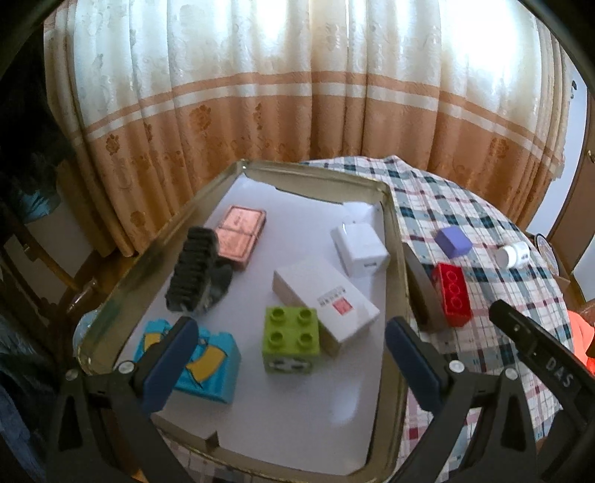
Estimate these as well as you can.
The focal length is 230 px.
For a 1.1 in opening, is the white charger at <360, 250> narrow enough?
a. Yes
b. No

b. No

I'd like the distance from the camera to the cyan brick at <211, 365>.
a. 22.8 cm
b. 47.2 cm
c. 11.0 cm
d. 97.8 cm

c. 11.0 cm

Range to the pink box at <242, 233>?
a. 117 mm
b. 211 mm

b. 211 mm

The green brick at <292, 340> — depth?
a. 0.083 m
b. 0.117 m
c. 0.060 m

b. 0.117 m

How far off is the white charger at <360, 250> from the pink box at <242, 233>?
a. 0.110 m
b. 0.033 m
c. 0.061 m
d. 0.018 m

a. 0.110 m

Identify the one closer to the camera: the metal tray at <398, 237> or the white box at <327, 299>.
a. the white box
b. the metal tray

a. the white box

